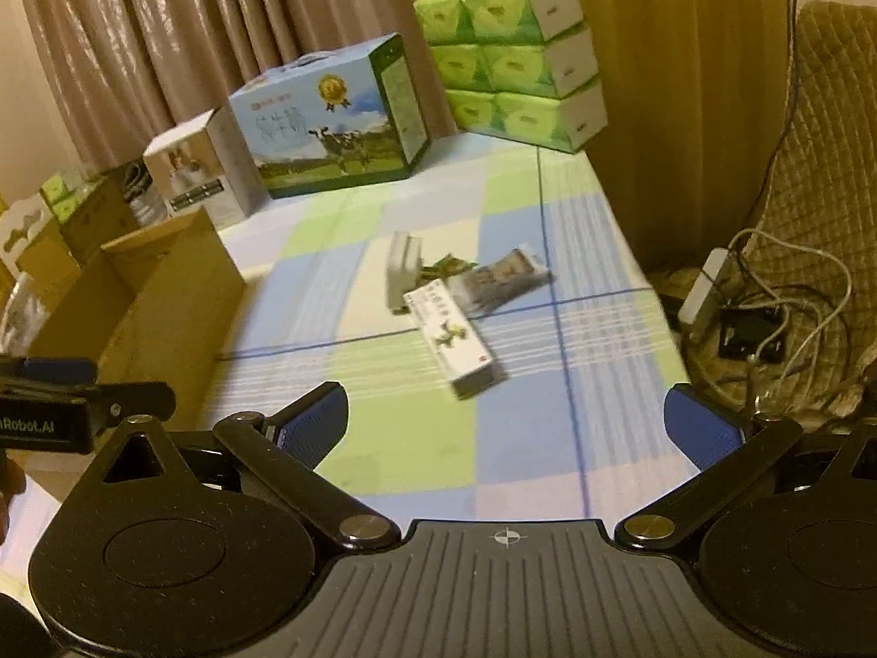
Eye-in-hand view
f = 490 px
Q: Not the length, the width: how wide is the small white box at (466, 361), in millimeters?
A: Approximately 41 mm.
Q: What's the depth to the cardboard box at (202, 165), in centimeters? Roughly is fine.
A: Approximately 67 cm.
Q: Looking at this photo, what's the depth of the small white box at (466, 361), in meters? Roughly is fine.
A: Approximately 0.38 m.
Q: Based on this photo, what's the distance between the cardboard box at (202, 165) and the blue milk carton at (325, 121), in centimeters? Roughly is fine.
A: Approximately 23 cm.
